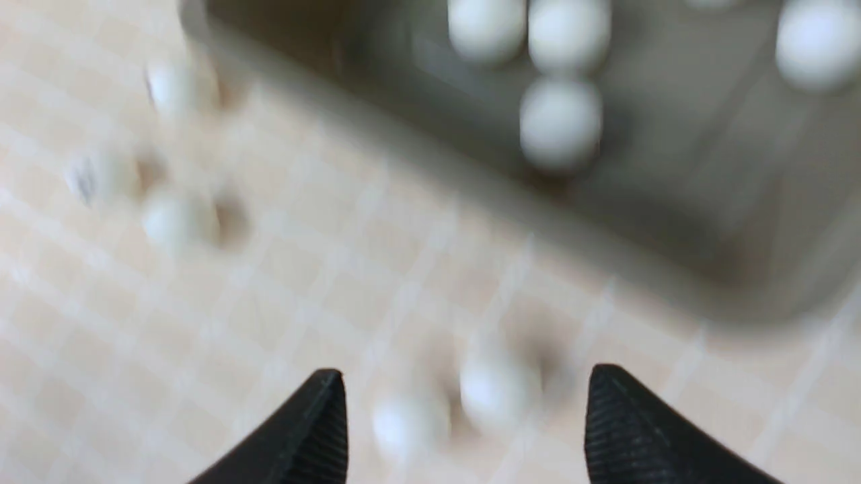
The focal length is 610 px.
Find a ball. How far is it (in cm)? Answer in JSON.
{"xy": [560, 103], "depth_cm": 28.4}
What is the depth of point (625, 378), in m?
0.106
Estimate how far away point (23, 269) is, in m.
0.402
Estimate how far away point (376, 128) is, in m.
0.247
